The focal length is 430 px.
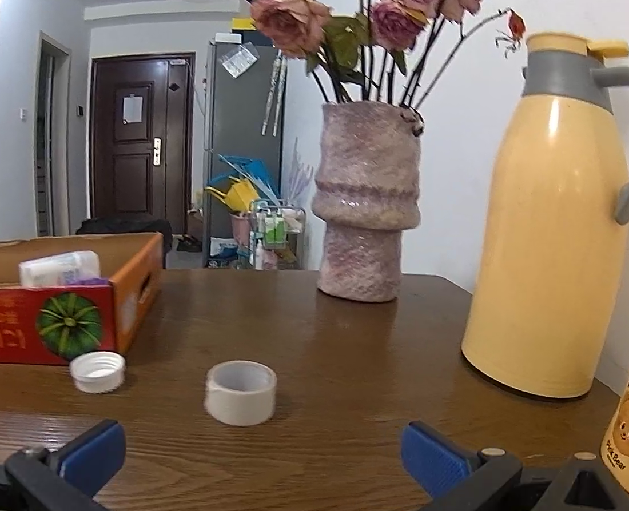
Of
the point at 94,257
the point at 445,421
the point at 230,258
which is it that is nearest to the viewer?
the point at 445,421

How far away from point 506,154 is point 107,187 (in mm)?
4762

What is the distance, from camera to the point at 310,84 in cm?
217.4

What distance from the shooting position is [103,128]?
4208mm

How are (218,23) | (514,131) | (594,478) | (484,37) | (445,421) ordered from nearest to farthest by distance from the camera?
1. (594,478)
2. (445,421)
3. (514,131)
4. (484,37)
5. (218,23)

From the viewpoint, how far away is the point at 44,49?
9.573ft

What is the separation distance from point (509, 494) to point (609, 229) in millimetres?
298

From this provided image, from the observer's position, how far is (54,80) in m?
3.347

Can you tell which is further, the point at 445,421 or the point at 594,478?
the point at 445,421

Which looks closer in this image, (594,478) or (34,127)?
(594,478)

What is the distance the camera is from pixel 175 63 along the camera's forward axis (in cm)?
424.4

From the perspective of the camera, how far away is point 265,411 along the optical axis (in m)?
0.261

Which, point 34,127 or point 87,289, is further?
point 34,127

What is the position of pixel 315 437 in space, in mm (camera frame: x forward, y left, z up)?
(250, -2, -113)

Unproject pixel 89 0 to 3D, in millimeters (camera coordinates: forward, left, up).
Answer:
(3467, 2217, 2834)

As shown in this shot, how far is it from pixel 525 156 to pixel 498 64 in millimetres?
446

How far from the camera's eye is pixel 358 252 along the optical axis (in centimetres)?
51.5

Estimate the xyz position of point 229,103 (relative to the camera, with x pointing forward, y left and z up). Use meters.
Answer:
(2.887, 0.576, 1.104)

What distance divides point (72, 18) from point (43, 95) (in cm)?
101.2

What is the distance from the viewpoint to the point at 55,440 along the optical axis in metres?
0.209

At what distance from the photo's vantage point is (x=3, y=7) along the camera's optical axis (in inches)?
77.31

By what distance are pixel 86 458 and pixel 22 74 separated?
3545 millimetres

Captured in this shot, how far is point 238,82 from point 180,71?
188.3 cm
